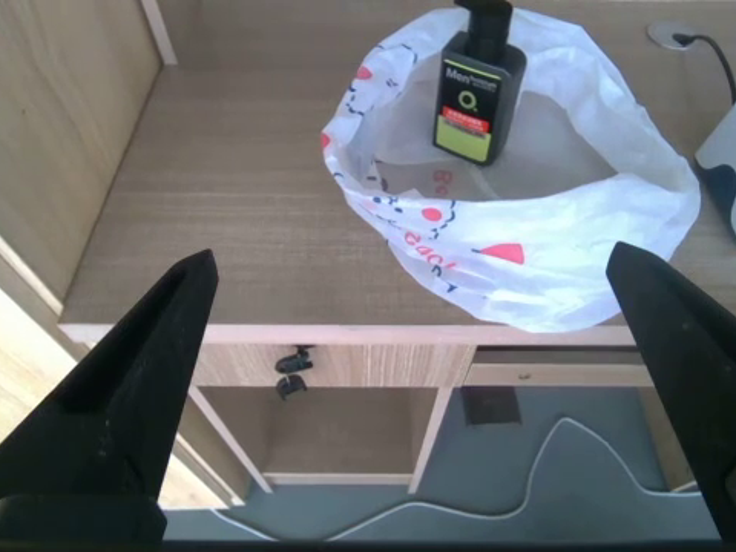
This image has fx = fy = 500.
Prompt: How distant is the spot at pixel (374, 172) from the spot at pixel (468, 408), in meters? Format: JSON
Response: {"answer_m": 0.761}

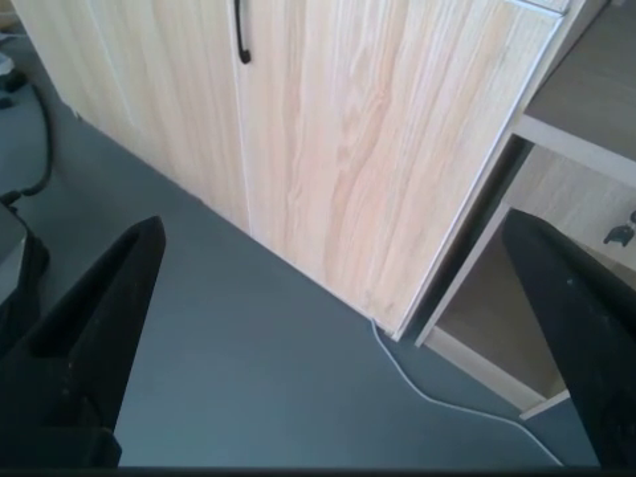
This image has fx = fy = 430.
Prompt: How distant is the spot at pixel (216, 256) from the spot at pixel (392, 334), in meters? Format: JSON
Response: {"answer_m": 0.489}

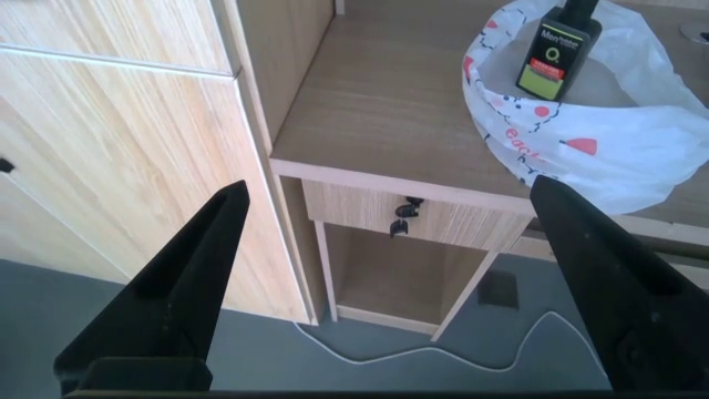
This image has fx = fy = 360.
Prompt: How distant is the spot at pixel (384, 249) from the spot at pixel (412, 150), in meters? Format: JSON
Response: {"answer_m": 0.597}

